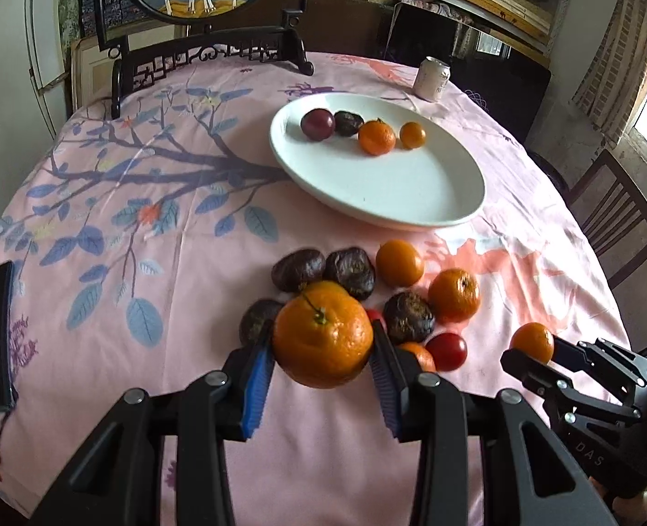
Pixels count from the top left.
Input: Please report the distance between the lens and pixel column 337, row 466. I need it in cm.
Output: about 14.2 centimeters
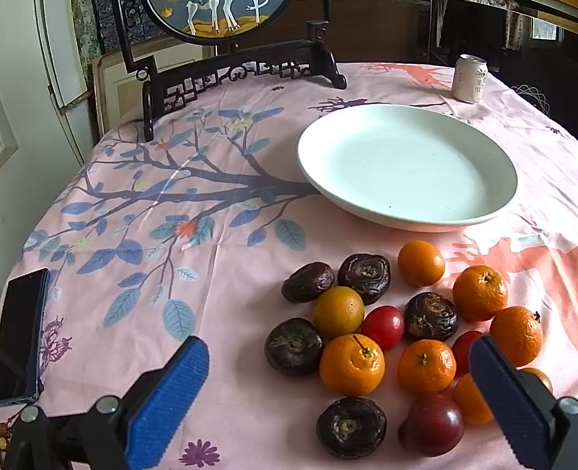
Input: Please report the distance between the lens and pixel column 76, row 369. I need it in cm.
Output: about 21.7 centimeters
